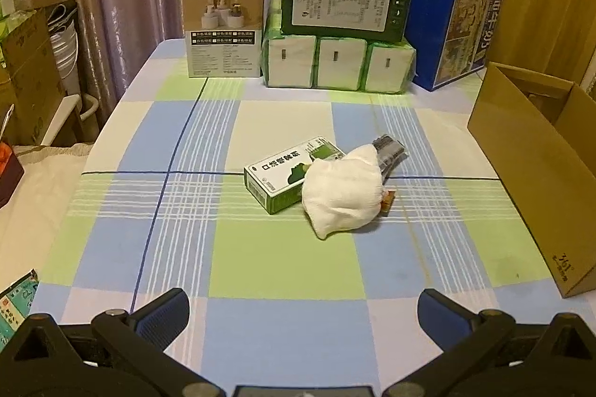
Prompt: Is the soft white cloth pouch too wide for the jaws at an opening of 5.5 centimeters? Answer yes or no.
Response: Yes

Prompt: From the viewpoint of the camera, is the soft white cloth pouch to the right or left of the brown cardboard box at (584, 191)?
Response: Left

